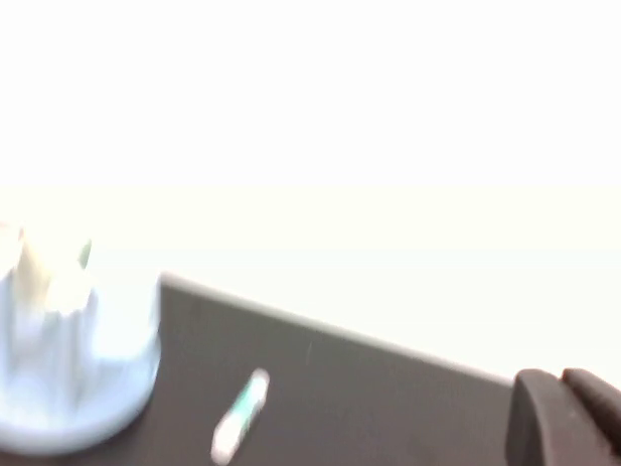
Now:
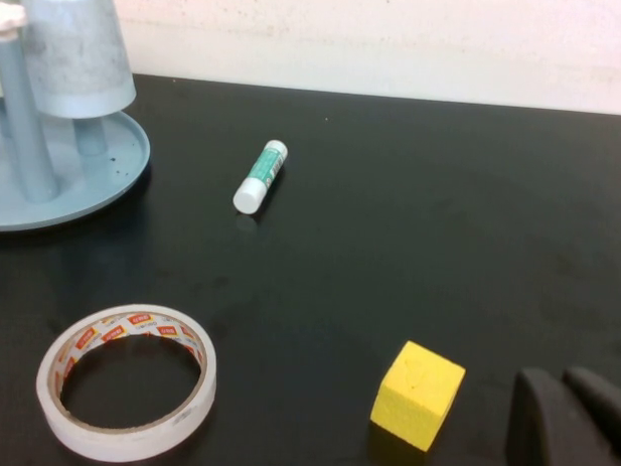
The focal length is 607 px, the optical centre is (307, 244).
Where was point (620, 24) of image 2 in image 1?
[574, 325]
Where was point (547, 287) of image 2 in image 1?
out of view
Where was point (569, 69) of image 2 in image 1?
[527, 347]
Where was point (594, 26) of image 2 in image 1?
[552, 322]
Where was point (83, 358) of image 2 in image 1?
out of view
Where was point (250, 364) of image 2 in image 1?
out of view
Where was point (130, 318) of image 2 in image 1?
out of view
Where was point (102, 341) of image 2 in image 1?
out of view
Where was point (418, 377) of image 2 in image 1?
out of view
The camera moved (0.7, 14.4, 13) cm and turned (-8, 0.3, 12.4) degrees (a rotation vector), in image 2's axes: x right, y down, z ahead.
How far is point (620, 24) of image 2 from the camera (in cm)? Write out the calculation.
Same point in image 1: (574, 325)
Lens distortion: small
With the camera's turn undone = (574, 325) rotated by (8, -0.3, -12.4) degrees = (572, 182)
Parallax in y = 182 − 24 = 158 px
Pixels from centre = 182 − 244 = -62 px
Depth = (focal length × move down − pixels from centre × move ahead) ÷ parallax = (607 × 14.4 − (-62) × 13) ÷ 158 = (8740.8 − (-806)) ÷ 158 = 9546.8 ÷ 158 = 60.4 cm
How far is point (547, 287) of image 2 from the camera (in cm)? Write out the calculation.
Same point in image 1: out of view, so can't triangulate
Depth ≈ 44.6 cm
